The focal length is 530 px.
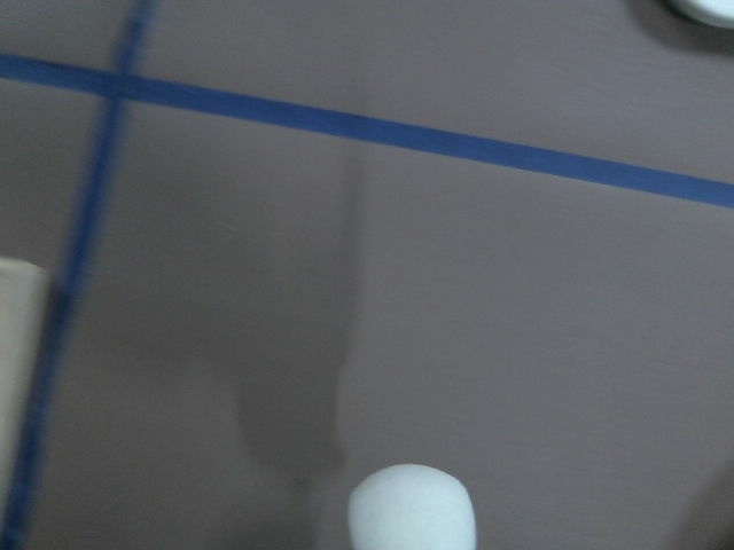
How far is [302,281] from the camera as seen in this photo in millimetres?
215

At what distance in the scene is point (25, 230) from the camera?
0.21 meters

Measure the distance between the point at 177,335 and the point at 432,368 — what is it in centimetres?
10.4

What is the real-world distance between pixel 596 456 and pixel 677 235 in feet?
0.33

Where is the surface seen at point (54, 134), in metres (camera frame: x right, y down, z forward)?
(-0.123, -0.057, 0.210)

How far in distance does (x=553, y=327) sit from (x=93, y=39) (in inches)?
8.73

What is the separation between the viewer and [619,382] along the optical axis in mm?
225

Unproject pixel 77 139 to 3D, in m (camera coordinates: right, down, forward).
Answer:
(-0.115, -0.055, 0.211)

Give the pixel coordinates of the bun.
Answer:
(410, 508)

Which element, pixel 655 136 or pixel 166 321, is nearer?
pixel 166 321

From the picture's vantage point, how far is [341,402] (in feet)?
0.70

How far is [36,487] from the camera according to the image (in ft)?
0.68

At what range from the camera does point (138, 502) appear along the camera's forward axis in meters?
0.21

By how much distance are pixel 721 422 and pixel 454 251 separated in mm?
137

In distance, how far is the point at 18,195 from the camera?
207 mm

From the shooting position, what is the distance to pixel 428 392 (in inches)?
8.69
